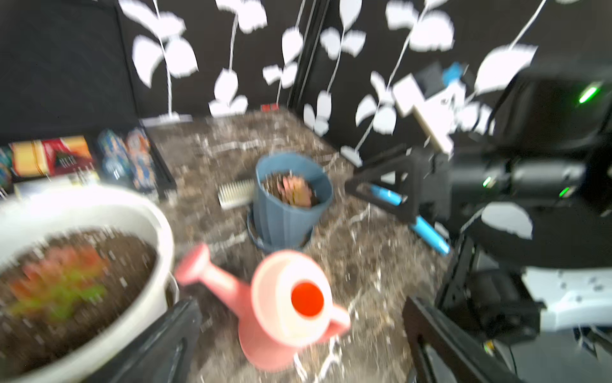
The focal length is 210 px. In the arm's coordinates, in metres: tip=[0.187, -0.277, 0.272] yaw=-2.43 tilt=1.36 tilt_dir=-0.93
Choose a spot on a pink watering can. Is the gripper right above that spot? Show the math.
Pink watering can: at (285, 310)
Spot straight below the gripper: below the image
Gap right in the image: about 0.026 m
Gap up in the image: about 0.053 m
Image right, in the arm's axes = (cos(yaw), sin(yaw)) = (cos(-2.43), sin(-2.43)) = (-0.757, -0.653)
Image up, in the arm's axes = (-sin(yaw), cos(yaw)) = (0.653, -0.757)
Move = gap right * image right + gap up * image up = 0.026 * (-0.757, -0.653) + 0.053 * (0.653, -0.757) = (0.015, -0.057) m
New position = tip + move = (0.187, -0.277) + (0.015, -0.057) = (0.202, -0.334) m
Distance to move = sqrt(0.015^2 + (-0.057)^2) = 0.059 m
Lined up (within 0.02 m)? 0.059 >= 0.02, so no
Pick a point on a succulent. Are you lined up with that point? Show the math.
Succulent: at (58, 283)
Spot straight below the gripper: below the image
Gap right in the image: about -0.180 m
Gap up in the image: about 0.053 m
Image right, in the arm's axes = (cos(yaw), sin(yaw)) = (cos(-2.43), sin(-2.43)) = (-0.757, -0.653)
Image up, in the arm's axes = (-sin(yaw), cos(yaw)) = (0.653, -0.757)
Move = gap right * image right + gap up * image up = -0.180 * (-0.757, -0.653) + 0.053 * (0.653, -0.757) = (0.171, 0.077) m
New position = tip + move = (0.187, -0.277) + (0.171, 0.077) = (0.358, -0.200) m
Distance to move = sqrt(0.171^2 + 0.077^2) = 0.188 m
Lined up (within 0.02 m)? 0.188 >= 0.02, so no
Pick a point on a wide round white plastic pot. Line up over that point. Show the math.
Wide round white plastic pot: at (105, 204)
Spot straight below the gripper: below the image
Gap right in the image: about -0.183 m
Gap up in the image: about 0.126 m
Image right, in the arm's axes = (cos(yaw), sin(yaw)) = (cos(-2.43), sin(-2.43)) = (-0.757, -0.653)
Image up, in the arm's axes = (-sin(yaw), cos(yaw)) = (0.653, -0.757)
Move = gap right * image right + gap up * image up = -0.183 * (-0.757, -0.653) + 0.126 * (0.653, -0.757) = (0.221, 0.024) m
New position = tip + move = (0.187, -0.277) + (0.221, 0.024) = (0.408, -0.253) m
Distance to move = sqrt(0.221^2 + 0.024^2) = 0.222 m
Lined up before moving (within 0.02 m)? 0.222 >= 0.02, so no
